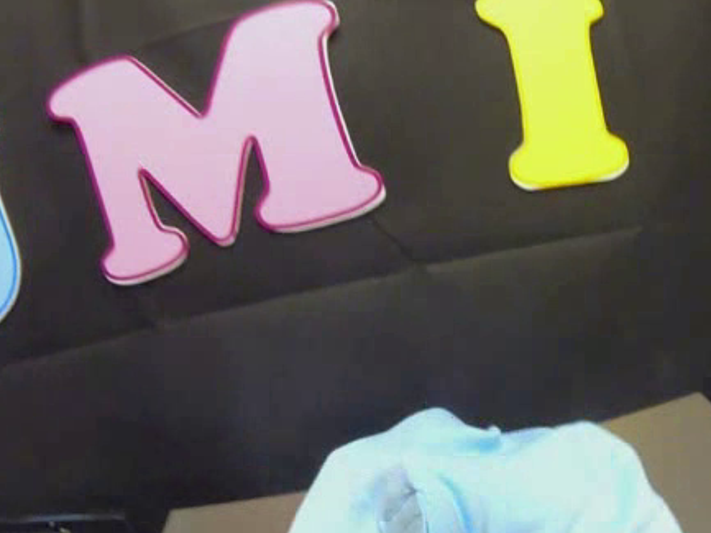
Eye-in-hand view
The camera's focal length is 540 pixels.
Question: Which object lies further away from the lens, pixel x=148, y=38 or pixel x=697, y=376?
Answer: Pixel x=697, y=376.

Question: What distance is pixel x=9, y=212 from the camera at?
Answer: ~57.5 centimeters.

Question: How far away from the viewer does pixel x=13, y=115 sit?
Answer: ~54.5 centimeters.

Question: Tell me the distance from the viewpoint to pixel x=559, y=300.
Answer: ~63.6 centimeters.

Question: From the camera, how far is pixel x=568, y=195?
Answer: ~59.9 centimeters.

